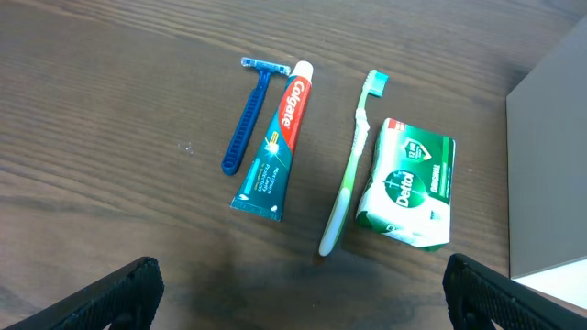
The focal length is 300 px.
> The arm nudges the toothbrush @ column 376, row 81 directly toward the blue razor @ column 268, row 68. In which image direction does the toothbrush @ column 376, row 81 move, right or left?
left
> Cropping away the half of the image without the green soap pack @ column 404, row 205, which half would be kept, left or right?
right
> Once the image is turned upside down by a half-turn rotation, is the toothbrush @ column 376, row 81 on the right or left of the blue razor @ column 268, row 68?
left
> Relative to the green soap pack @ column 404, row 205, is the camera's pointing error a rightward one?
no
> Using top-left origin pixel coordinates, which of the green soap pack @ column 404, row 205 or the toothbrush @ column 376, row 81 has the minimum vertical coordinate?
the toothbrush
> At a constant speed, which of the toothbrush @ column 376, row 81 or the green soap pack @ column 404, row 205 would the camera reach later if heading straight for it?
the toothbrush
